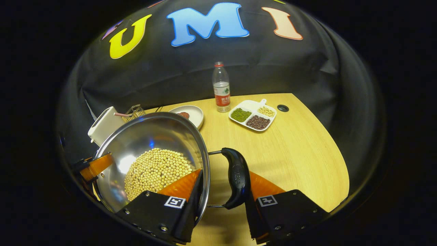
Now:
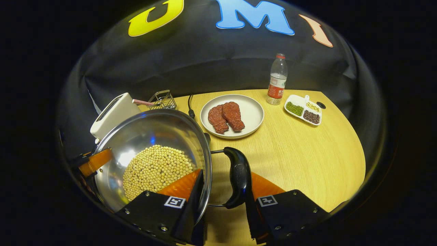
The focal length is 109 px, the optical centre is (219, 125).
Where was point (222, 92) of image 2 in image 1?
[185, 102]
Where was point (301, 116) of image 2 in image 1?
[243, 122]
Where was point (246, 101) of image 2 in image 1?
[196, 111]
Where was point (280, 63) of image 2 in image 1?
[218, 71]
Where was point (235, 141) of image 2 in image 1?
hidden
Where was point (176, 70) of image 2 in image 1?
[147, 87]
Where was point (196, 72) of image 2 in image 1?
[161, 88]
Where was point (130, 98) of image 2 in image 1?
[114, 111]
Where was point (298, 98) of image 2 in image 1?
[251, 104]
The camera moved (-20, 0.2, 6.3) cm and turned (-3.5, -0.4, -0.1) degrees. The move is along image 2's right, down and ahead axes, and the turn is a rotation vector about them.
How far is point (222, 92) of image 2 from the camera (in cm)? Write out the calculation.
In image 1: (185, 102)
Lens distortion: too large to triangulate
Estimated depth ~ 49.3 cm
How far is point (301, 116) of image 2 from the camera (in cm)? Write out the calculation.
In image 1: (243, 122)
Lens distortion: too large to triangulate
Estimated depth ~ 30.2 cm
